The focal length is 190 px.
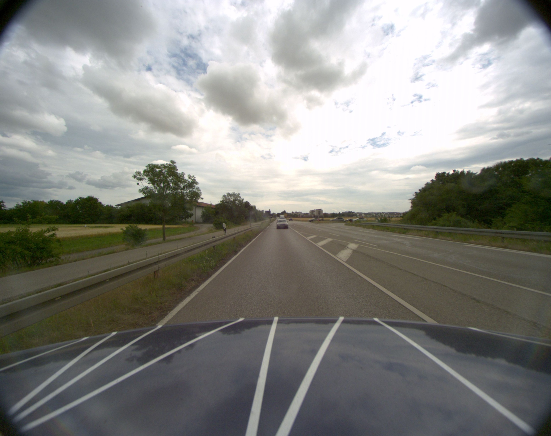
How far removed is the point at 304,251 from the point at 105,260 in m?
9.13

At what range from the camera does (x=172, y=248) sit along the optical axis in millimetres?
12349

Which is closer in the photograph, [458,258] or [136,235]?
[458,258]

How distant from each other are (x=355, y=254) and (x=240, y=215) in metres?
42.3

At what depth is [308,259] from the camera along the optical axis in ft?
25.5

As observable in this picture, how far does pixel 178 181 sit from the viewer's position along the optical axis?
15860 mm

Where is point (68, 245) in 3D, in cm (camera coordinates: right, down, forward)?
(-1844, 229, 1716)

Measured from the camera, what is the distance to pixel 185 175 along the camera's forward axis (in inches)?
690

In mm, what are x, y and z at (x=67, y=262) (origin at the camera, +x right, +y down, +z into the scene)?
(-9493, 1920, 8806)

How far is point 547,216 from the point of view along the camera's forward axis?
1167 cm

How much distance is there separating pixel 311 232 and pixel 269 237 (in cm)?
617

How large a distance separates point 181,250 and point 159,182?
6284 mm

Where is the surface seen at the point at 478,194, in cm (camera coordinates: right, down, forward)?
(2163, -276, 2077)

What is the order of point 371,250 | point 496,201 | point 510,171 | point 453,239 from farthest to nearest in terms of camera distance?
point 510,171
point 496,201
point 453,239
point 371,250

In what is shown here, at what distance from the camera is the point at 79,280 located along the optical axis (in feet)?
19.3

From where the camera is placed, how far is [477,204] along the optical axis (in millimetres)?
21065

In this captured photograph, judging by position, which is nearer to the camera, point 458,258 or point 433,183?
point 458,258

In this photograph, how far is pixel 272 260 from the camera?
769 centimetres

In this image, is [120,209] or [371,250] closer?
[371,250]

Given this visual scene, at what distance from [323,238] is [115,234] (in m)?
27.0

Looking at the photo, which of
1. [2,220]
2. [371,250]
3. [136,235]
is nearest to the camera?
[371,250]

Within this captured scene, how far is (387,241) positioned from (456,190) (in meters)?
17.8

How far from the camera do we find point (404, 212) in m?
35.1
